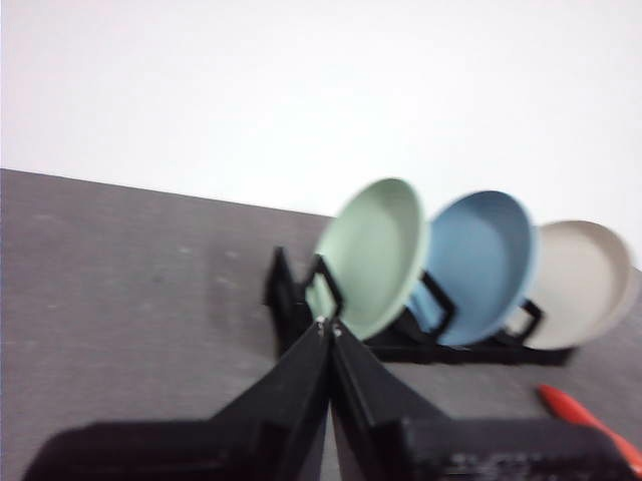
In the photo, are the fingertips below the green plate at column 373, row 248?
Yes.

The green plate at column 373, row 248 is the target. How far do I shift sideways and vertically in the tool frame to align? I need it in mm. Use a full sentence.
The alignment correction needed for the green plate at column 373, row 248 in the gripper's frame is 54 millimeters to the right and 125 millimeters down.

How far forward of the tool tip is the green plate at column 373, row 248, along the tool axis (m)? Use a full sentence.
For the fingertips to be even with the green plate at column 373, row 248, the arm must advance 0.389 meters.

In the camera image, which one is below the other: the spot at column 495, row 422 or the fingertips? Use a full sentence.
The spot at column 495, row 422 appears below the fingertips in the camera image.

